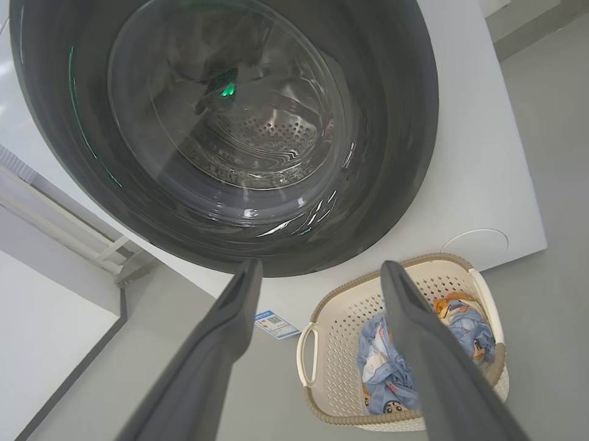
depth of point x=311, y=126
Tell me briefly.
Relative to the camera, point x=311, y=126 sits at a depth of 43.7 centimetres.

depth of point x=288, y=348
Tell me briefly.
Relative to the camera, point x=288, y=348 sits at a depth of 73.3 centimetres.

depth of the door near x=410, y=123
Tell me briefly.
Relative to the camera, the door near x=410, y=123 sits at a depth of 32.3 centimetres.

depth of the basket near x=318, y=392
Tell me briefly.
Relative to the camera, the basket near x=318, y=392 sits at a depth of 45.6 centimetres.

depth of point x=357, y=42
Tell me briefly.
Relative to the camera, point x=357, y=42 sits at a depth of 29.6 centimetres.

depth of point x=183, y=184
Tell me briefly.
Relative to the camera, point x=183, y=184 sits at a depth of 49.8 centimetres.

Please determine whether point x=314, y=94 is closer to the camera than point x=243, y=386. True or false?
true

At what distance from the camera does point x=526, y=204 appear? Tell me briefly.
Point x=526, y=204 lies at roughly 42.9 centimetres from the camera.

